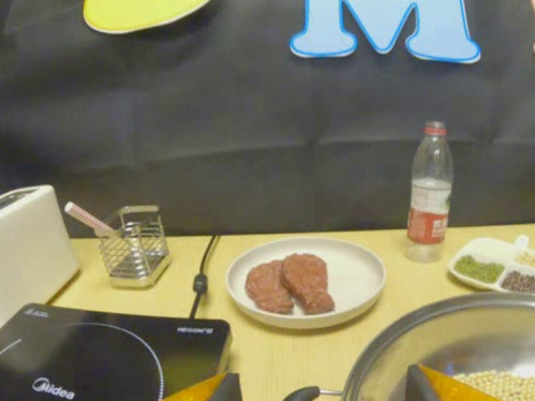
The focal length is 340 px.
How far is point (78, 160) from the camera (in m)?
0.567
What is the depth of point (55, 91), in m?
0.496
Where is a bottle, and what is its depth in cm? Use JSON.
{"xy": [430, 174], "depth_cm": 48.5}
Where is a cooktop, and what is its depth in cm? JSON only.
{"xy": [73, 367], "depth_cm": 22.9}
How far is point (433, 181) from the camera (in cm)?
48.5
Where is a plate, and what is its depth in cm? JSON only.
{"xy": [354, 265], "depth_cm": 51.4}
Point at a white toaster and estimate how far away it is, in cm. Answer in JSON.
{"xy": [30, 268], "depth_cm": 37.0}
